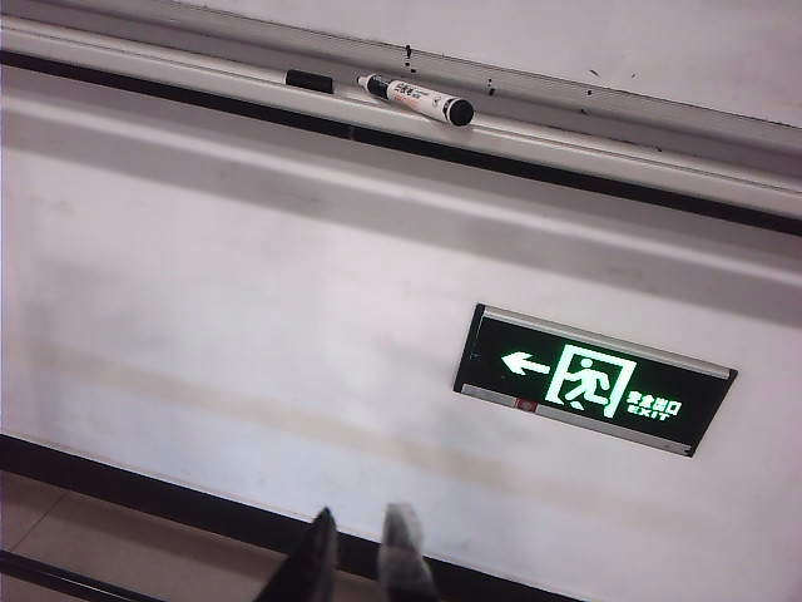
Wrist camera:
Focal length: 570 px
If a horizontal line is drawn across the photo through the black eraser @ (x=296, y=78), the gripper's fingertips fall below it.
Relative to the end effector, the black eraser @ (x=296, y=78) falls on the left.
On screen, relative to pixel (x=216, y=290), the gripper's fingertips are lower.
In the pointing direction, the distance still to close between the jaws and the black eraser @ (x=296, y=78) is 37.6 centimeters.
